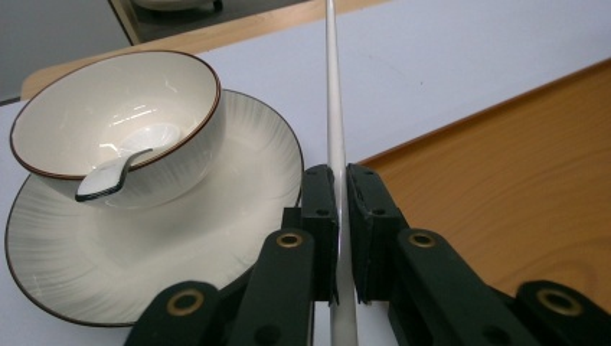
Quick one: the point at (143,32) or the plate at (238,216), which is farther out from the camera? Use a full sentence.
Between the plate at (238,216) and the point at (143,32), the one lying at greater depth is the point at (143,32).

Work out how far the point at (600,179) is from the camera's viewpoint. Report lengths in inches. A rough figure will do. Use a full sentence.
The camera sees the point at (600,179) at a depth of 9 inches.

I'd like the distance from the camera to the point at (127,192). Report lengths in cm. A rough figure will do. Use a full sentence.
The camera sees the point at (127,192) at a depth of 16 centimetres.

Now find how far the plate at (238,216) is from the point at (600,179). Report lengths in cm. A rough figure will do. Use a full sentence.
Measured point to point, the point at (600,179) and the plate at (238,216) are 26 centimetres apart.

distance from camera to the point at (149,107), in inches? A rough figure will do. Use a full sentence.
The distance between the lens and the point at (149,107) is 9 inches.

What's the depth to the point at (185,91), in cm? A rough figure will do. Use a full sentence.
The distance between the lens and the point at (185,91) is 22 centimetres.

